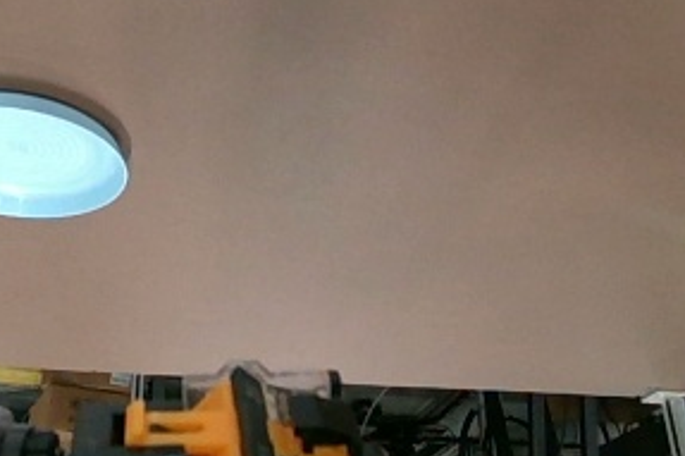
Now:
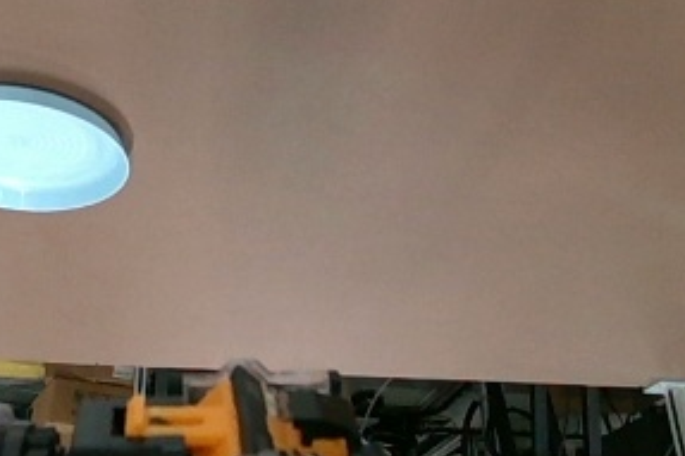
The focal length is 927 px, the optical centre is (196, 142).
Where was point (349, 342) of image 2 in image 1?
[346, 350]
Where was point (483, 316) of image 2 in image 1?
[480, 325]
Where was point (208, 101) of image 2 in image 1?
[207, 109]
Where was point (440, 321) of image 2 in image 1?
[437, 329]
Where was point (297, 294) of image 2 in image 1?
[294, 302]
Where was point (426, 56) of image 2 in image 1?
[424, 65]
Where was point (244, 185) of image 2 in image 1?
[242, 192]
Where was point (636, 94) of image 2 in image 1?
[633, 104]
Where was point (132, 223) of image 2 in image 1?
[130, 230]
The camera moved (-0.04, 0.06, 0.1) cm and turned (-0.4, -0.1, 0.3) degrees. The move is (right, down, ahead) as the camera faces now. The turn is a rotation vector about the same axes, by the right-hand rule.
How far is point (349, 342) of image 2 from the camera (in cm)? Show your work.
Same point in image 1: (346, 350)
Lens distortion: small
Corrected for the turn = (346, 350) rotated by (0.4, 0.1, -0.3) degrees = (348, 342)
Shift in x = 348 − 349 = -1 px, too small to triangulate
Depth by eye ≈ 117.3 cm
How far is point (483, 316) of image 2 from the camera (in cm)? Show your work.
Same point in image 1: (480, 325)
Lens distortion: small
Corrected for the turn = (480, 325) rotated by (0.4, 0.1, -0.3) degrees = (482, 317)
Shift in x = 482 − 483 = -1 px, too small to triangulate
Depth by eye ≈ 106.5 cm
